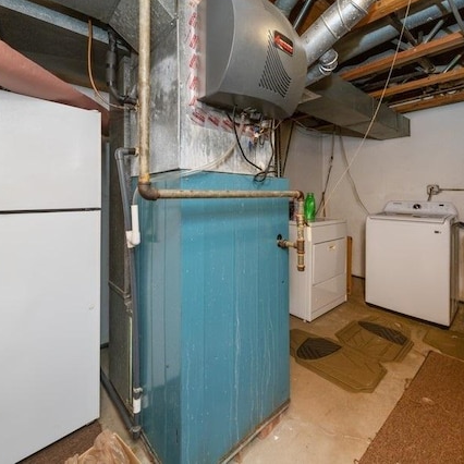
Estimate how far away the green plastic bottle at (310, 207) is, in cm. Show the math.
Endpoints: (309, 192), (309, 223)
True size ≈ 33.6 cm
Size in pixels = 223 - 192 = 31 px
Focal length ≈ 260 px
Depth = focal length * true size / size in pixels = 260 * 33.6 / 31 = 281.8 cm
